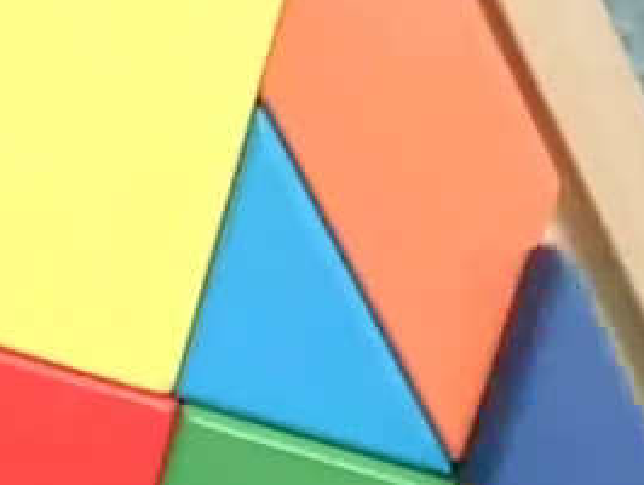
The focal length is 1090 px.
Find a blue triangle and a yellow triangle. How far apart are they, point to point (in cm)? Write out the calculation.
Blue triangle: at (291, 355), depth ≈ 12.4 cm
Yellow triangle: at (6, 173), depth ≈ 11.8 cm
Difference across the image ≈ 3.6 cm
Depth difference = 12.4 - 11.8 = 0.6 cm
Distance = sqrt(difference across the image^2 + depth difference^2) = sqrt(3.6^2 + 0.6^2) = 3.6 cm
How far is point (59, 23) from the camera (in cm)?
11.5
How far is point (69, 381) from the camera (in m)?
0.124
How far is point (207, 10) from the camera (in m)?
0.114
